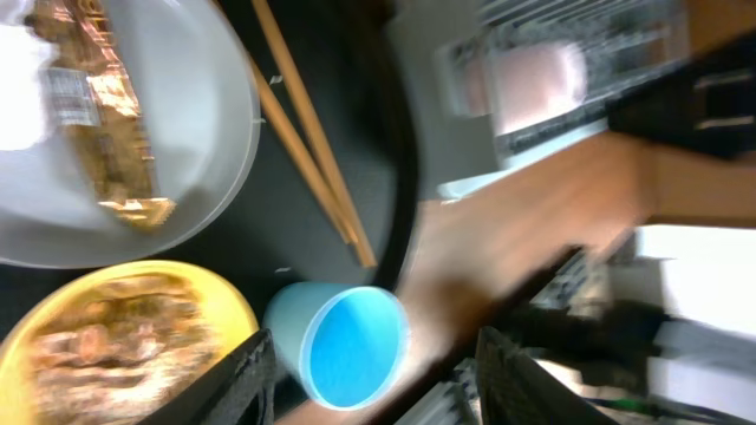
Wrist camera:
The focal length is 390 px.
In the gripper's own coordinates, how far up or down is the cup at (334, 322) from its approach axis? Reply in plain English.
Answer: The up/down offset of the cup at (334, 322) from the tool axis, in the gripper frame, is 5.4 inches down.
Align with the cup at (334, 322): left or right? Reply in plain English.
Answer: In this image, the cup at (334, 322) sits on the gripper's left.
